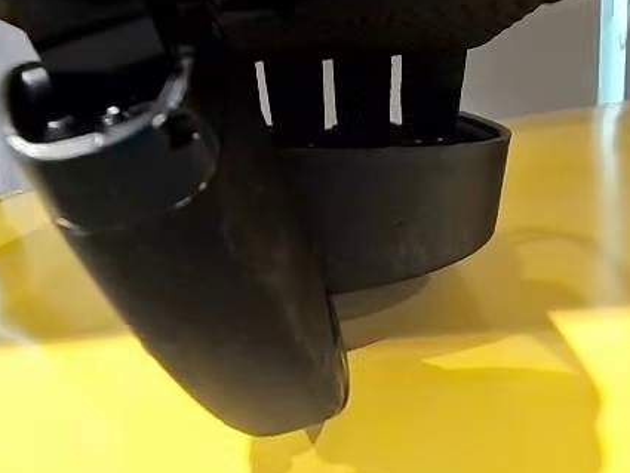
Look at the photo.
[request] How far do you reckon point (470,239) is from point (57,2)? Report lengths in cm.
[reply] Around 8.7 cm
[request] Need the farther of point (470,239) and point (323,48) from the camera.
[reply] Point (470,239)
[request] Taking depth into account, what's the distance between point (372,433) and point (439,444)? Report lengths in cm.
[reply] Around 1.3 cm
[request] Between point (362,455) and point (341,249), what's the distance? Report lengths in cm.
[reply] Around 4.0 cm
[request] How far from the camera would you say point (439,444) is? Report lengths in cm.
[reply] Around 8.8 cm
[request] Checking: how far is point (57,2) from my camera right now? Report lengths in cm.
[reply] Around 5.2 cm
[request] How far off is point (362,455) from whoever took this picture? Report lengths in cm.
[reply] Around 8.8 cm
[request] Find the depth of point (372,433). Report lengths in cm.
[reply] Around 9.3 cm
